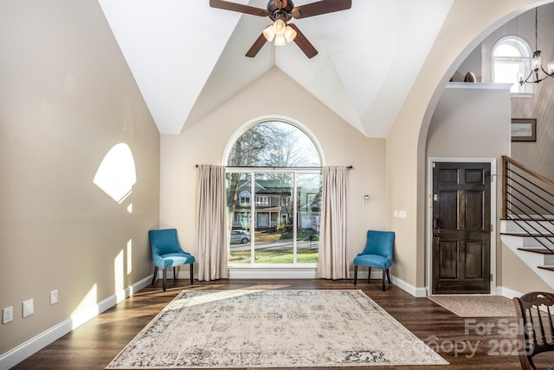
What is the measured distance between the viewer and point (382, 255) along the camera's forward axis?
5.48 meters

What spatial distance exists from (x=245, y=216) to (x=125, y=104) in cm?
274

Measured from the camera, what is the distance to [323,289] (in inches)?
199

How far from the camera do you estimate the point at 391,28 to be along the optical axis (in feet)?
13.4

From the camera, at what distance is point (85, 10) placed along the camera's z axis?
11.8 feet

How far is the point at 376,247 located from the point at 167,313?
11.5ft

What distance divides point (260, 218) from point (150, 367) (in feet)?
11.8

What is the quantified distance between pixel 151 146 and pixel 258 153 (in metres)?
1.87

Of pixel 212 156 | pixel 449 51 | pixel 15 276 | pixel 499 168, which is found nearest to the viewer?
pixel 15 276

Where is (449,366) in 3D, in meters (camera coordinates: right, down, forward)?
(1.44, 1.51, 2.69)

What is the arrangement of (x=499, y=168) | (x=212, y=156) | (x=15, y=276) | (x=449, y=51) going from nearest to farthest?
(x=15, y=276)
(x=449, y=51)
(x=499, y=168)
(x=212, y=156)

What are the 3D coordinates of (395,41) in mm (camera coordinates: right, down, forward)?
(1545, -1879, 4223)

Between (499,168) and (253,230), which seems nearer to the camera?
(499,168)

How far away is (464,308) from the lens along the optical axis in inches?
165

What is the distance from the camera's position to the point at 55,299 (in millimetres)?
3191

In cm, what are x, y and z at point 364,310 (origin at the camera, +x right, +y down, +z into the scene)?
(110, 158, 406)

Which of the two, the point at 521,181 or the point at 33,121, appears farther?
the point at 521,181

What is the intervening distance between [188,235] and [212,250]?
55 centimetres

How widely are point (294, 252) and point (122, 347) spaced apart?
3.50m

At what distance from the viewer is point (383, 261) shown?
16.8 feet

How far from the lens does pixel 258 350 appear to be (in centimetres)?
293

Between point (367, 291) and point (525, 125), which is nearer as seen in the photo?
point (367, 291)

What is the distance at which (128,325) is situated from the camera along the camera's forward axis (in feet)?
11.7
